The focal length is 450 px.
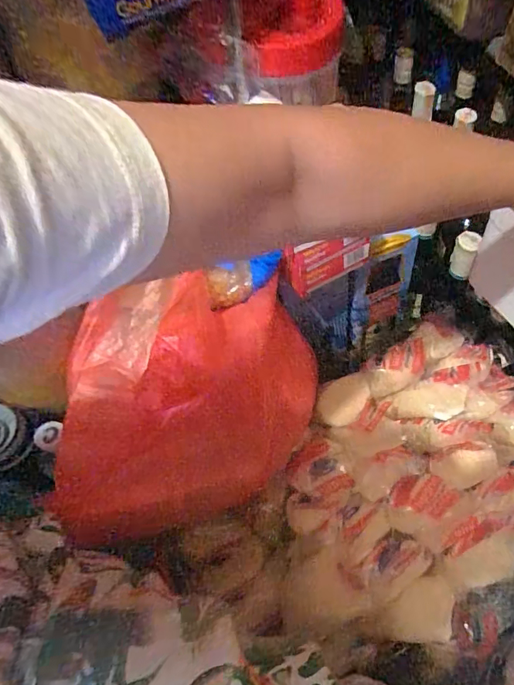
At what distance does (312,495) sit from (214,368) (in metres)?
0.18

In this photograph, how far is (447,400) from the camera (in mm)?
520

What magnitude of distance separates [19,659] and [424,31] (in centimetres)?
86.4

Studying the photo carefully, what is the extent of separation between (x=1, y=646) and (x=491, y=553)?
40.2 centimetres

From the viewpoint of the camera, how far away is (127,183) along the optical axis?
0.19 m

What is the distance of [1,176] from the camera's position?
165mm

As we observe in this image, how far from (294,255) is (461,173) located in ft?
0.81

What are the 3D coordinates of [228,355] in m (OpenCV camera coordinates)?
(-0.018, 0.018, 0.476)

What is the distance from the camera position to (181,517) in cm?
50.0

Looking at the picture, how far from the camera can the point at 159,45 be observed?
0.43 meters

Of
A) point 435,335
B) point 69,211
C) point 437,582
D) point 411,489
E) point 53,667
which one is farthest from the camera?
point 435,335

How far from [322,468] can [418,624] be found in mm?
188

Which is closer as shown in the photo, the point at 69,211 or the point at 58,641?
the point at 69,211

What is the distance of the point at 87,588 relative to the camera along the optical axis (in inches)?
13.78

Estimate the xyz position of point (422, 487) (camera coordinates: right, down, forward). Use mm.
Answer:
(188, 164, 458)

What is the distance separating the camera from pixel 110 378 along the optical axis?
1.678 ft

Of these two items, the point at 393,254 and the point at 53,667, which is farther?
the point at 393,254

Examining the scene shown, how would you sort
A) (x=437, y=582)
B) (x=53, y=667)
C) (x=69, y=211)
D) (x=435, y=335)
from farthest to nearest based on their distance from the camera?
1. (x=435, y=335)
2. (x=437, y=582)
3. (x=53, y=667)
4. (x=69, y=211)

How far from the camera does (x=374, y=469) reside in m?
0.49

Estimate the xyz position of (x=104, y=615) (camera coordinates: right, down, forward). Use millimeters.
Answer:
(-96, 189, 325)

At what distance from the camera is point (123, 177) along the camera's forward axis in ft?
0.62

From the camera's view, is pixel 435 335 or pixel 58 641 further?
pixel 435 335

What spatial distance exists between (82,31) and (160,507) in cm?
45.4
